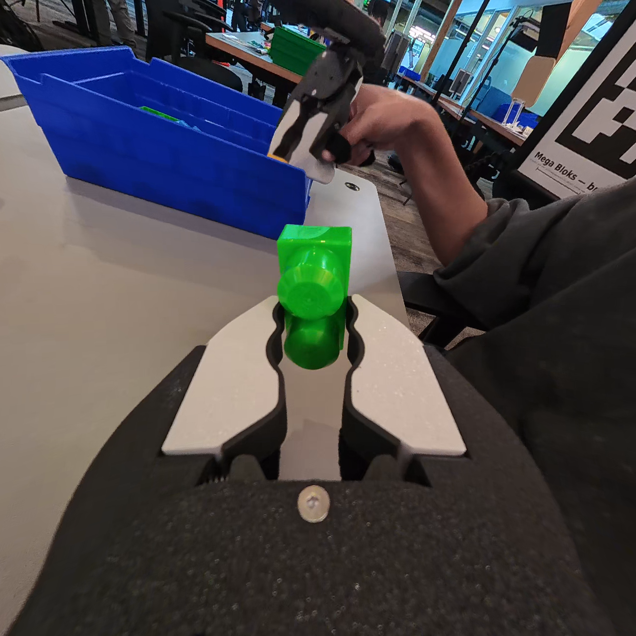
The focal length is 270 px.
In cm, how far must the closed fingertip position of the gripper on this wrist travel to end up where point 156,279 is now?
19.6

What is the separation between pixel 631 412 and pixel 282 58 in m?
1.79

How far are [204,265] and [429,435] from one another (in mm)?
286

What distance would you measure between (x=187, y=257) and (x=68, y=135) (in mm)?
169

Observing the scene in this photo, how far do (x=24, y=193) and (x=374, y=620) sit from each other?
16.89 inches

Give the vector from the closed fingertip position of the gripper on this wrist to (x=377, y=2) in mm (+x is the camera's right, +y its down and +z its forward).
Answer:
(770, -4093, 3326)

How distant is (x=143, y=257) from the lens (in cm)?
27.2

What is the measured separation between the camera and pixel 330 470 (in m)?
0.20

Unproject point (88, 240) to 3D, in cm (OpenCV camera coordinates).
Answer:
(-22.7, -7.7, 26.4)

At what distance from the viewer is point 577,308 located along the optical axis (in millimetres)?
282

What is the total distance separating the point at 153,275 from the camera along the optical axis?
10.30 inches

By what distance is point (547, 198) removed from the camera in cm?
55.2

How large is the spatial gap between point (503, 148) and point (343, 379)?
2.40 m

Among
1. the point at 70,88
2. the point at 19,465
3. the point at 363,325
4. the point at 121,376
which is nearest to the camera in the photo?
the point at 363,325

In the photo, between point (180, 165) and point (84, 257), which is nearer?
point (84, 257)

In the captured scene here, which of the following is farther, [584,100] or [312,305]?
[584,100]

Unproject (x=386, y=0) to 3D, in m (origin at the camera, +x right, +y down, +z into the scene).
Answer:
(1.000, -4.668, 3.919)

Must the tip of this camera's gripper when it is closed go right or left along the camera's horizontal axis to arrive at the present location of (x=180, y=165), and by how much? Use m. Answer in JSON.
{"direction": "left", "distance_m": 0.149}

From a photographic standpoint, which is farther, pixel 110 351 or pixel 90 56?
pixel 90 56

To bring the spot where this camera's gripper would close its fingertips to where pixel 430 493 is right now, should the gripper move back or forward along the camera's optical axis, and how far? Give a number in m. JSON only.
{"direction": "back", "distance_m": 0.093}

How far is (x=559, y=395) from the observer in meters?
0.27

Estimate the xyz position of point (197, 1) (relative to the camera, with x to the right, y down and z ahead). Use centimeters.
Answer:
(-135.5, -354.9, 299.5)

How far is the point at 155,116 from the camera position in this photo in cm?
25.5

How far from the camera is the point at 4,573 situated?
0.405ft

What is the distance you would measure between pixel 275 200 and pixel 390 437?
309mm

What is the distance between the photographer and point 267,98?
3311 mm

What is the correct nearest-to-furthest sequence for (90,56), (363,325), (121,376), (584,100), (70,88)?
(363,325) → (121,376) → (70,88) → (90,56) → (584,100)
